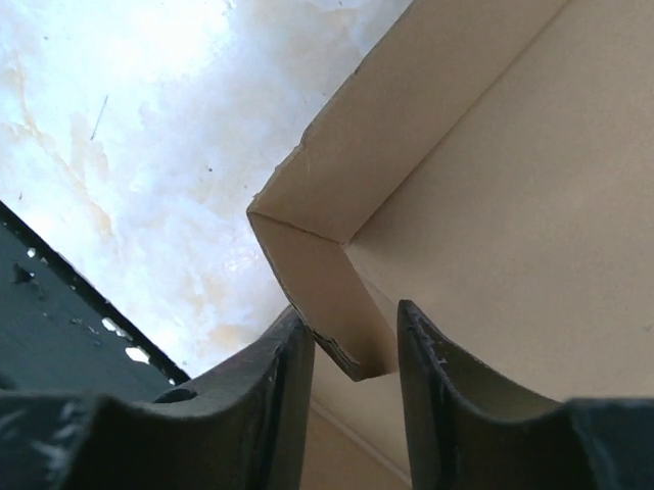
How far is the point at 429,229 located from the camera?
17.8cm

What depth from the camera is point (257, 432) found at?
0.06 meters

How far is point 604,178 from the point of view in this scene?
163mm

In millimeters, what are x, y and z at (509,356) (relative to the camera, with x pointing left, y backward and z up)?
(-80, -187, -49)

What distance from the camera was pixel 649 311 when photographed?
175mm

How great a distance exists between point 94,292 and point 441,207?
0.16 metres

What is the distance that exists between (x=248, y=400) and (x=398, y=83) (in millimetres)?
101

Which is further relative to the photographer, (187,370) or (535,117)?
(187,370)

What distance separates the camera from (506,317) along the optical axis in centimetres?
18.2

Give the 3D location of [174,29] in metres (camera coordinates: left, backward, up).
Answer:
(0.059, -0.177, 0.084)

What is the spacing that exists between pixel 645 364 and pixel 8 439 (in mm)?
222

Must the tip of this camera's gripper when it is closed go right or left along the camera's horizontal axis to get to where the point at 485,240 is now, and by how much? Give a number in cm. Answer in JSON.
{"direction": "right", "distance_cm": 5.5}

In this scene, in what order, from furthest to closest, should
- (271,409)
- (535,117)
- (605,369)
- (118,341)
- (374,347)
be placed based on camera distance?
(118,341), (605,369), (535,117), (374,347), (271,409)

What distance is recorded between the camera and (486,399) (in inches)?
2.70

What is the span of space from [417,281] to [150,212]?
0.12m

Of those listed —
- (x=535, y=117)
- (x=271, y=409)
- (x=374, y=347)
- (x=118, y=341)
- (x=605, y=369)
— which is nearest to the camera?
(x=271, y=409)

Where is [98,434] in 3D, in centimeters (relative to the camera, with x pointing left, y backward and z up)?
(1.6, -3.3, -1.4)

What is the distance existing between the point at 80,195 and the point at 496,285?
0.18 metres

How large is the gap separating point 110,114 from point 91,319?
0.299 feet

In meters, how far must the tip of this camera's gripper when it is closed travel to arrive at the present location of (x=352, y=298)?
0.006

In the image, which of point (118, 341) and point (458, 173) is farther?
point (118, 341)

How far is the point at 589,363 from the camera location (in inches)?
7.21

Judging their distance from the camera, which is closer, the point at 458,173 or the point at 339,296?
the point at 339,296

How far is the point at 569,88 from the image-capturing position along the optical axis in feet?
0.52

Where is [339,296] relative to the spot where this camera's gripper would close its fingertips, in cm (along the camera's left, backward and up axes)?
(0.6, 0.3, 0.5)

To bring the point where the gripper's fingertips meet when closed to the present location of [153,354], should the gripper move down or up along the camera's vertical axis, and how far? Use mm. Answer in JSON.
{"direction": "down", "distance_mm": 29}

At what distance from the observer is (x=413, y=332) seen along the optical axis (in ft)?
0.36
